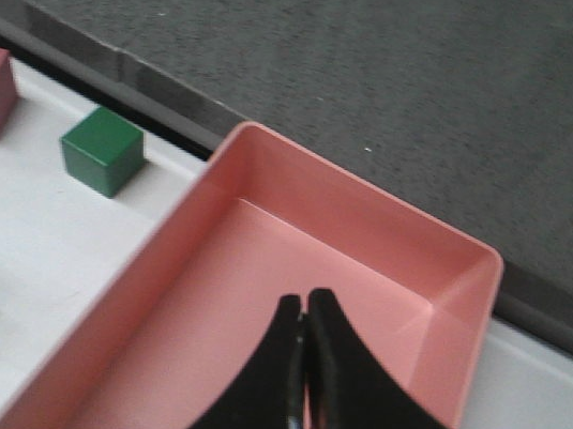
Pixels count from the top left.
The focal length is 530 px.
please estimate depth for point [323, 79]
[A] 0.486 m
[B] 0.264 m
[A]
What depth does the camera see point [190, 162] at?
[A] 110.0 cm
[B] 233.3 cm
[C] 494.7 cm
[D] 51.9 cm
[D]
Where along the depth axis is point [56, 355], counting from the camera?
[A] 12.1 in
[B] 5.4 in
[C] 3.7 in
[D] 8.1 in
[A]
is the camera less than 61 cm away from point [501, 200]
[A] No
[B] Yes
[B]
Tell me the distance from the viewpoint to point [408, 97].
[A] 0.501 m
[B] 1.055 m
[A]
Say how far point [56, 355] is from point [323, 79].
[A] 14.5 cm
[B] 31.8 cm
[B]
